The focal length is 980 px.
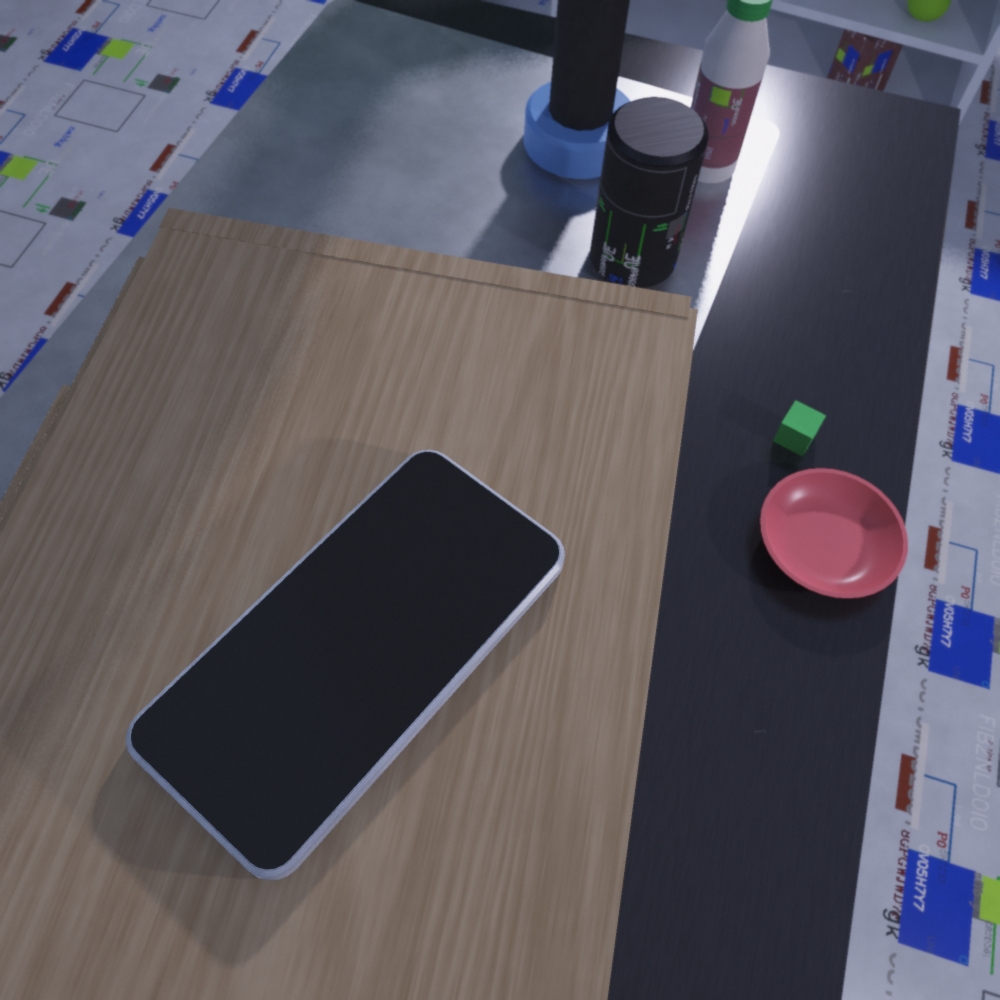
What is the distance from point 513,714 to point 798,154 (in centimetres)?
65.2

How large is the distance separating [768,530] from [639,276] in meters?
0.217

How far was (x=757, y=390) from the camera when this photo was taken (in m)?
0.687

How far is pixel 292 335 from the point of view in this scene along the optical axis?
0.391 m

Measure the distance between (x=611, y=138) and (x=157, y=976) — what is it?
543mm

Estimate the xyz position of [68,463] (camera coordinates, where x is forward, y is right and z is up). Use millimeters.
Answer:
(359, -158, 13)

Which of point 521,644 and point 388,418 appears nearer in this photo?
point 521,644

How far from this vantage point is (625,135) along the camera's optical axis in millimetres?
634

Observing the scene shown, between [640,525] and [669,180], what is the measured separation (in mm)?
363

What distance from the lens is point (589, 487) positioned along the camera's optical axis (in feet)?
1.180

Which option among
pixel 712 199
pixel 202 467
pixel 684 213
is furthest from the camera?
pixel 712 199

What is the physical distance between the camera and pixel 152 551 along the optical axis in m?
0.342

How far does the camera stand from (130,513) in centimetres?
34.9

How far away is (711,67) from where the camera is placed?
708mm

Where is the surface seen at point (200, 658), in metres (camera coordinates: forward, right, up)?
(0.315, -0.096, -0.051)

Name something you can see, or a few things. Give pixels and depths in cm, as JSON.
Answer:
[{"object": "can", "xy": [646, 189], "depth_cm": 64.5}, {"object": "cube", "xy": [799, 428], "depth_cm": 64.5}]

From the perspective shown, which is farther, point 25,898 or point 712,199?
point 712,199

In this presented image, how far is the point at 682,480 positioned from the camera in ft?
2.129
